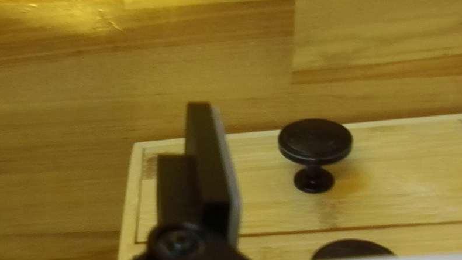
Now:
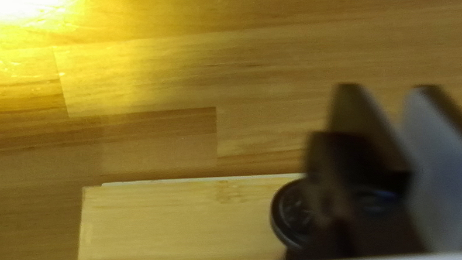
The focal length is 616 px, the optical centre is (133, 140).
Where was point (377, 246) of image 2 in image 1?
on the gripper
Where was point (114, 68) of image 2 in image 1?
out of view
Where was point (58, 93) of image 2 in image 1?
out of view
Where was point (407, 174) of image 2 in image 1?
on the gripper
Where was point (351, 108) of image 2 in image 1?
on the gripper
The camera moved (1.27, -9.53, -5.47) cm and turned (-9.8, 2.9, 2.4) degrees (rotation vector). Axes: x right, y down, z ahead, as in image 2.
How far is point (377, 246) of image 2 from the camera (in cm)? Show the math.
In image 1: it moves with the camera, so can't triangulate
Depth ~ 10.0 cm
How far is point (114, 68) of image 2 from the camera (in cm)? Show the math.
In image 1: out of view, so can't triangulate
Depth ~ 30.2 cm
